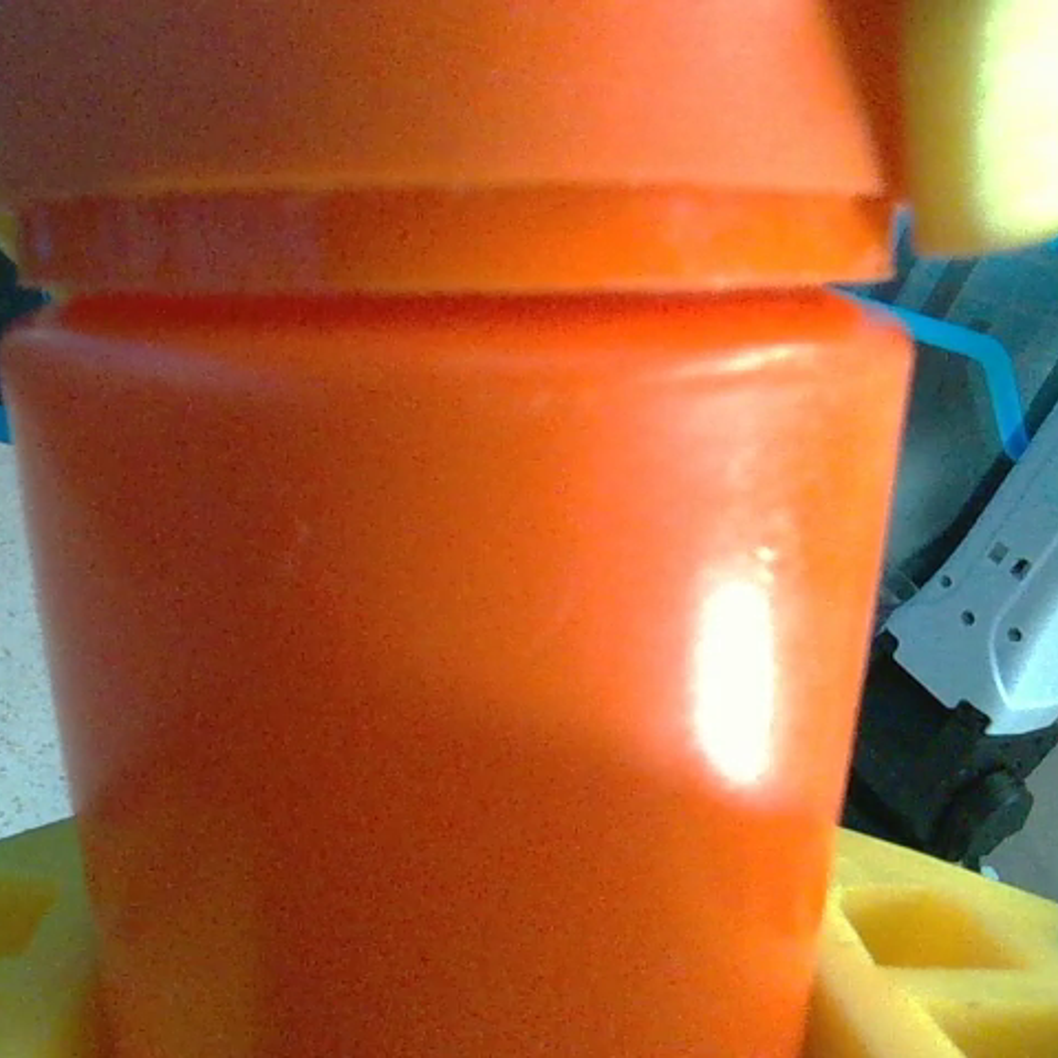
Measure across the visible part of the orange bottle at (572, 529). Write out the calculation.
Real size ≈ 5.0 cm
Endpoints: (31, 529), (880, 529)
Size in the image = 880 − 31 = 849 px
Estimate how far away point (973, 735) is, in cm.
35.2
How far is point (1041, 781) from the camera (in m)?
0.591
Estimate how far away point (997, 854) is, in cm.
51.7
